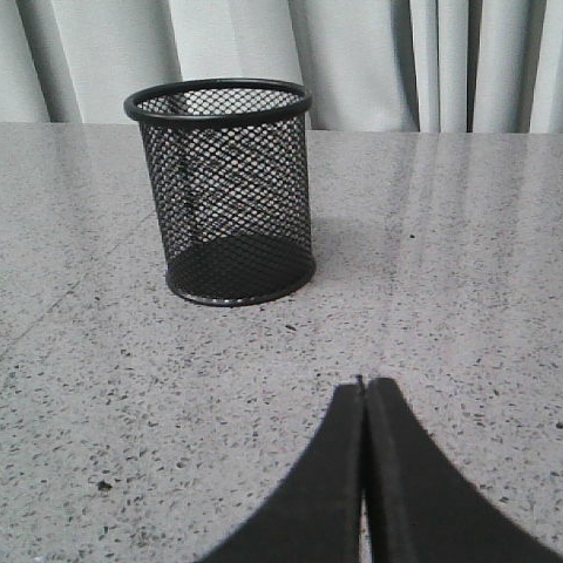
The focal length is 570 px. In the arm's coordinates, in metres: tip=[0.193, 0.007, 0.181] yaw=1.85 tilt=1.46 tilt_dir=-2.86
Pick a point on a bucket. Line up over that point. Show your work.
Bucket: at (224, 191)
Spot straight below the gripper: below the image
Gap right in the image ≈ -0.063 m
Gap up in the image ≈ 0.164 m
Image right, in the arm's axes = (cos(yaw), sin(yaw)) = (cos(1.85), sin(1.85)) = (-0.276, 0.961)
Image up, in the arm's axes = (-sin(yaw), cos(yaw)) = (-0.961, -0.276)
Move = gap right · image right + gap up · image up = -0.063 · (-0.276, 0.961) + 0.164 · (-0.961, -0.276) = (-0.140, -0.106) m
Goal = tip + move = (0.193, 0.007) + (-0.140, -0.106) = (0.053, -0.099) m
Length of the move = √((-0.140)² + (-0.106)²) = 0.176 m
Lined up already (within 0.02 m)? 0.176 ≥ 0.02, so no
